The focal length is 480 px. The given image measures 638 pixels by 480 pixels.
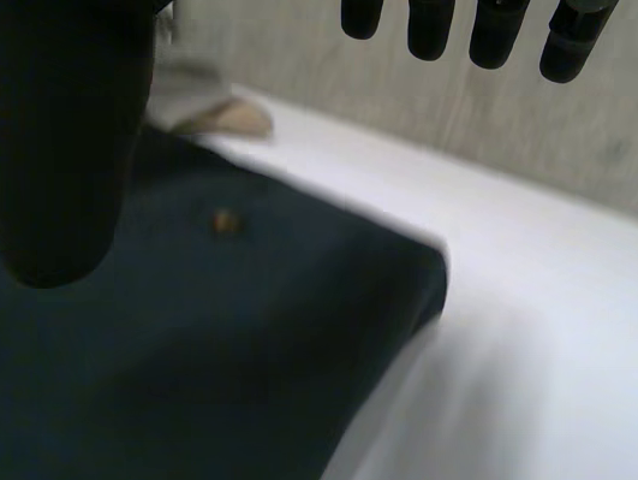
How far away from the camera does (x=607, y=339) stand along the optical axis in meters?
0.301

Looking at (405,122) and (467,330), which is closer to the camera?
(467,330)

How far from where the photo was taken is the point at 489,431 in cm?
22.1

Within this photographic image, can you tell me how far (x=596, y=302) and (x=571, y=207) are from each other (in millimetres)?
244

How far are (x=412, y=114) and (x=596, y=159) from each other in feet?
0.825

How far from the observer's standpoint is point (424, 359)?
259mm

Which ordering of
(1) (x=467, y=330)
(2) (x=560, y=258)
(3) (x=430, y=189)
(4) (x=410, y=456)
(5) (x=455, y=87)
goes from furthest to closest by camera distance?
1. (5) (x=455, y=87)
2. (3) (x=430, y=189)
3. (2) (x=560, y=258)
4. (1) (x=467, y=330)
5. (4) (x=410, y=456)

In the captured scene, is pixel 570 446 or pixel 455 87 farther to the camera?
pixel 455 87

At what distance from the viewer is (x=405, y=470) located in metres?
0.197

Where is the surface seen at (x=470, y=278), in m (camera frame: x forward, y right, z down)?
(0.346, 0.112, 0.028)

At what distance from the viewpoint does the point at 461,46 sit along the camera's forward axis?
2.005 ft

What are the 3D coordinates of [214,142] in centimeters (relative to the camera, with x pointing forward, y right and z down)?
(53.2, -11.6, -10.9)

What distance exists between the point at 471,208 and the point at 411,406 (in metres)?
0.298

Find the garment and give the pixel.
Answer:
(141, 387)

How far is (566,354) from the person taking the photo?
28.1cm

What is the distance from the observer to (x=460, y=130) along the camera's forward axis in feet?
2.124

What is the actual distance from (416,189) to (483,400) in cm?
29.7

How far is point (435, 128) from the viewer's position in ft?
2.190
